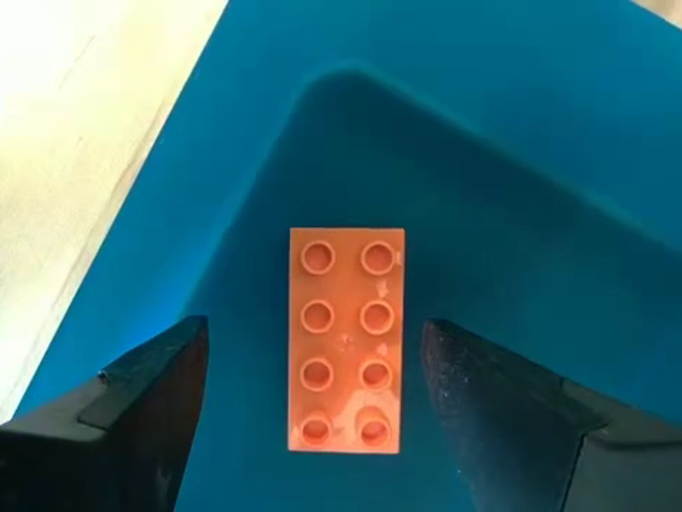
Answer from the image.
Camera distance of the orange two-by-four block (centimetres)?
roughly 11.8 cm
How wide is the orange two-by-four block from the gripper's point of view (centimetres)?
roughly 2.8 cm
Guess the length of the orange two-by-four block. Use centimetres.
roughly 5.8 cm
